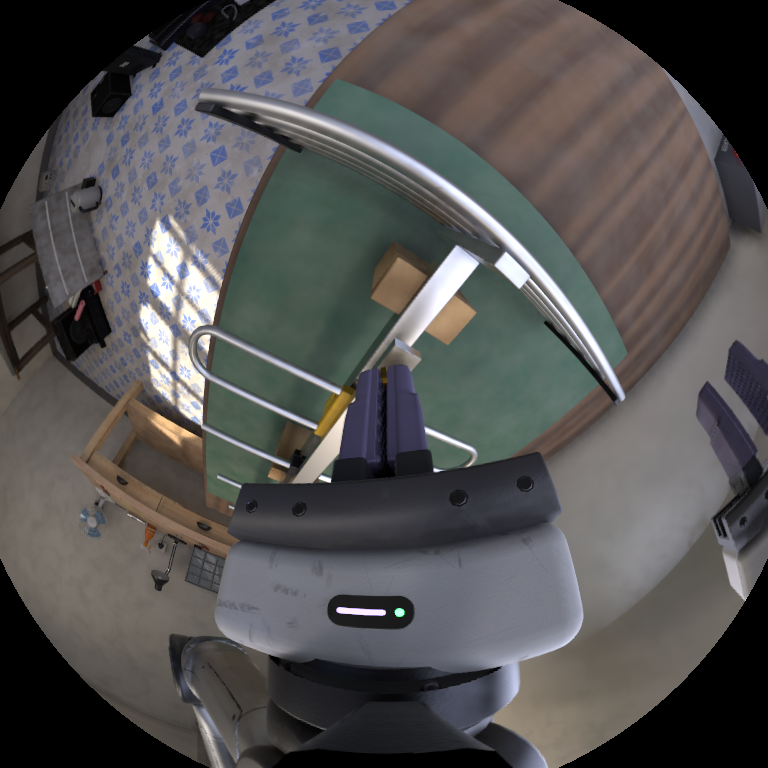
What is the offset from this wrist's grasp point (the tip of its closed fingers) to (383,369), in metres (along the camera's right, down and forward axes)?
(-0.004, -0.013, -0.010)

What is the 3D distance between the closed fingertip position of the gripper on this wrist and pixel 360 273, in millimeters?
126

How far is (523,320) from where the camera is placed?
0.227 metres

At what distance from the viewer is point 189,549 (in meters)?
1.277

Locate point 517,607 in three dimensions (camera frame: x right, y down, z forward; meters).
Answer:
(0.027, 0.045, 0.032)

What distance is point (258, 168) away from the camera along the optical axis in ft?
2.208

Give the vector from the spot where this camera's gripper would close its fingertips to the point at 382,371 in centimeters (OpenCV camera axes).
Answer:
(-0.4, -1.2, -1.1)

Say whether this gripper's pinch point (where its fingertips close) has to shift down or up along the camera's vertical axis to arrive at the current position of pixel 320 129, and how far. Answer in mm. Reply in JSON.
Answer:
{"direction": "up", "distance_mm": 90}

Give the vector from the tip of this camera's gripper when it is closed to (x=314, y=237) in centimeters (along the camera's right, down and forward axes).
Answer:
(-6.1, -12.8, 5.1)

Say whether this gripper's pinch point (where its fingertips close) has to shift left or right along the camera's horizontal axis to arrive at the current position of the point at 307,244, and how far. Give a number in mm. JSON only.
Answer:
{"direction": "left", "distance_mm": 68}

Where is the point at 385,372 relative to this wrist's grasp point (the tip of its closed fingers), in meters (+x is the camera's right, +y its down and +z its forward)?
(-0.003, -0.011, -0.012)

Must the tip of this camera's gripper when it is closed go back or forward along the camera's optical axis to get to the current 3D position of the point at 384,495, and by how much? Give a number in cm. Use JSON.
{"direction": "back", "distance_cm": 6.9}

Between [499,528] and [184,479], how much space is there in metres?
2.505

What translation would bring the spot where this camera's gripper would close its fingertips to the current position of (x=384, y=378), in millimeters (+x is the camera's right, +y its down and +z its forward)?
(-3, -9, -13)

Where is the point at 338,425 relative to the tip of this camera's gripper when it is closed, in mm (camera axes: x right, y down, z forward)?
(-36, 23, 45)

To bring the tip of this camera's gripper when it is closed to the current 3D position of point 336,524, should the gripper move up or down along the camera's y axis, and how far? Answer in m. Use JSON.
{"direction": "down", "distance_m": 0.030}

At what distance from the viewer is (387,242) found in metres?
0.186

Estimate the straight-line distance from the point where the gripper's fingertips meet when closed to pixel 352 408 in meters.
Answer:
0.035
